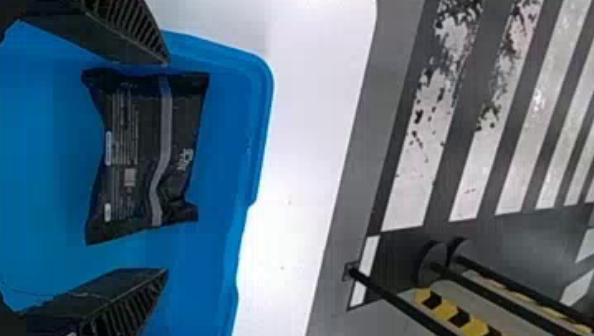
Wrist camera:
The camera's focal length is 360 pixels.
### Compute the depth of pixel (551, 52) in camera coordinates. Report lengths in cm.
Approximately 263.7 centimetres

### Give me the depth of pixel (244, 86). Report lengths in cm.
Approximately 28.2 centimetres

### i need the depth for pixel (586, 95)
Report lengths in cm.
Approximately 343.0 centimetres

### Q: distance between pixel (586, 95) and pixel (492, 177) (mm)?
Approximately 1774 millimetres

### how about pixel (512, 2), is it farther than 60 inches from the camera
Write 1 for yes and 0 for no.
1

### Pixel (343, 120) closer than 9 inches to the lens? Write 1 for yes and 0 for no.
0

